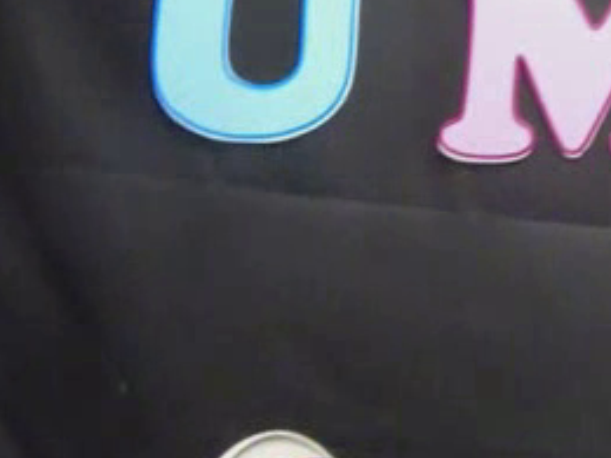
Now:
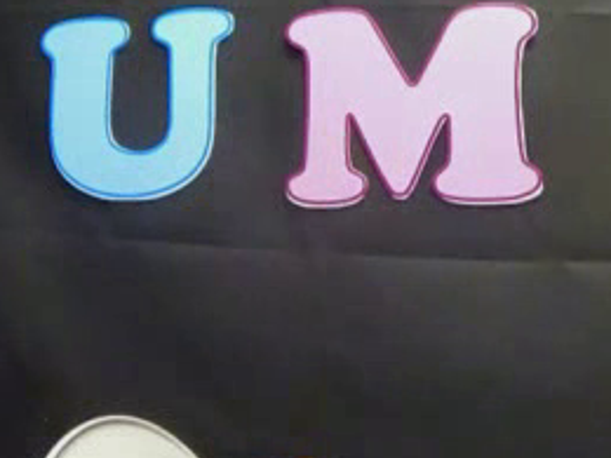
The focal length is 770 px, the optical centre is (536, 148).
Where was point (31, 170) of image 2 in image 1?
[126, 101]
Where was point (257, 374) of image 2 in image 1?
[382, 349]
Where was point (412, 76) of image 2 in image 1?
[595, 18]
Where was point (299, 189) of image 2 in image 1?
[454, 139]
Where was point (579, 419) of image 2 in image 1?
out of view
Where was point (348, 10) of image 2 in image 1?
out of view
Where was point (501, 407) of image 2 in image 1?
out of view
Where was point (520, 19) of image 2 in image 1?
out of view
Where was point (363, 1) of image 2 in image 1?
out of view
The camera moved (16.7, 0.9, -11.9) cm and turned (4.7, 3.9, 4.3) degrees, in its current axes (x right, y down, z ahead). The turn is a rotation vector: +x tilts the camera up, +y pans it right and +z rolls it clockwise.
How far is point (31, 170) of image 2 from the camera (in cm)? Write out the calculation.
Same point in image 1: (126, 101)
Lens distortion: too large to triangulate
Estimated depth ≈ 99.5 cm
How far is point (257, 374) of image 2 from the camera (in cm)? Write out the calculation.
Same point in image 1: (382, 349)
Lens distortion: too large to triangulate
Estimated depth ≈ 99.0 cm
